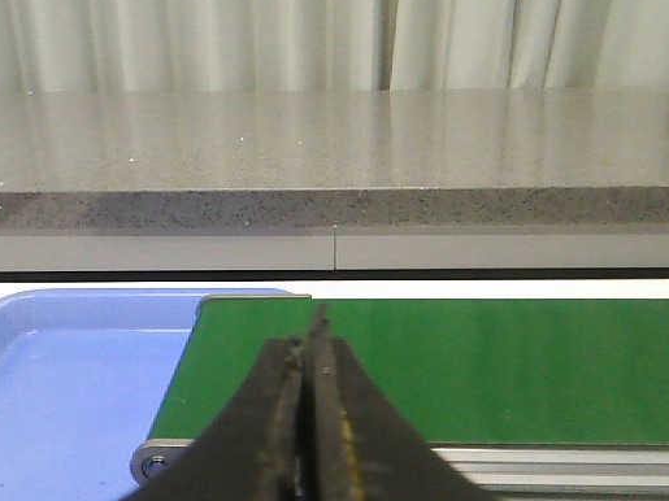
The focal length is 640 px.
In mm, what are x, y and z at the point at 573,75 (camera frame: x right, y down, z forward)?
(437, -321, 1188)

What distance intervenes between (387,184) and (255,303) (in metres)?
0.22

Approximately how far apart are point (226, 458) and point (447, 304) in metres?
0.37

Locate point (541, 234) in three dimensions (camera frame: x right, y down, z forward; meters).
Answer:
(0.199, -0.016, 0.626)

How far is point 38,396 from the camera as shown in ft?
1.47

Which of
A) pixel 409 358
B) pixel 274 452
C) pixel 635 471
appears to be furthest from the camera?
pixel 409 358

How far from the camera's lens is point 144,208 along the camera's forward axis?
600mm

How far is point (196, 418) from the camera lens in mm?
323

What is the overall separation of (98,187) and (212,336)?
282 millimetres

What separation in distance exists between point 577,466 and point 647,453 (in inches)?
1.28

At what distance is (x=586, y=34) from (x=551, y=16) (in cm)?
8.7

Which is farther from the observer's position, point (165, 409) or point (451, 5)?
point (451, 5)

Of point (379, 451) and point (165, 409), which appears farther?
point (165, 409)

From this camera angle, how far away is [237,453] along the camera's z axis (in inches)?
3.03

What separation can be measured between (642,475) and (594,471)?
0.074ft

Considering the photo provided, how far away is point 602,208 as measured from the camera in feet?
2.00

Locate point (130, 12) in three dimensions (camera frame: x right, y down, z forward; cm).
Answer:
(-35.7, -41.7, 109.6)

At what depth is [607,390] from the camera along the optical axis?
349mm

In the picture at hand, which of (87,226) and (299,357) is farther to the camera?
(87,226)

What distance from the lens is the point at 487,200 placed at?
0.60 metres

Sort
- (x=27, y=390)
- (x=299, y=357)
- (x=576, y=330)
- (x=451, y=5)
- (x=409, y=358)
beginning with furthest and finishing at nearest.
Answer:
1. (x=451, y=5)
2. (x=27, y=390)
3. (x=576, y=330)
4. (x=409, y=358)
5. (x=299, y=357)

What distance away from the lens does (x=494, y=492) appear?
1.056 feet

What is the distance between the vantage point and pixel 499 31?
1136mm
